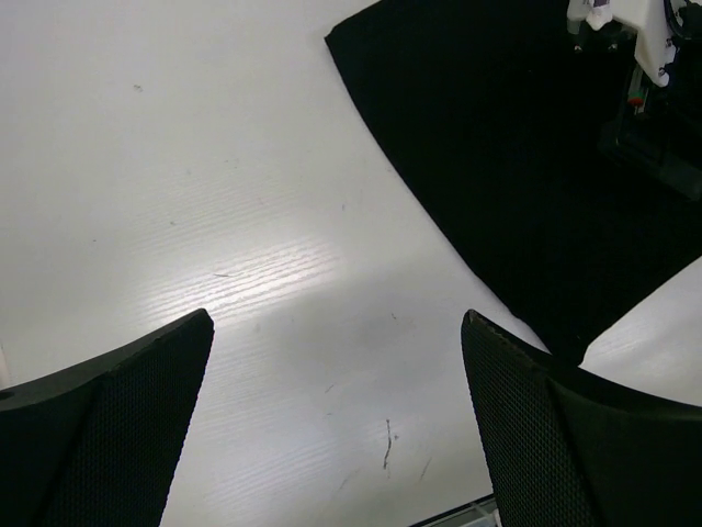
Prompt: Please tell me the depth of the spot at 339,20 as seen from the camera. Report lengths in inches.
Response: 14.6 in

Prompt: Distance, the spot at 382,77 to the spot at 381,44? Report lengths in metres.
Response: 0.030 m

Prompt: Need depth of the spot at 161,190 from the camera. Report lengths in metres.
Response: 0.347 m

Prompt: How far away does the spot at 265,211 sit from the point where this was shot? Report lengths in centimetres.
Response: 35.5 cm

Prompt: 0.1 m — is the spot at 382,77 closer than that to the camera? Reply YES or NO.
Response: NO

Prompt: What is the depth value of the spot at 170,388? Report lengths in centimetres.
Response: 11.4 cm

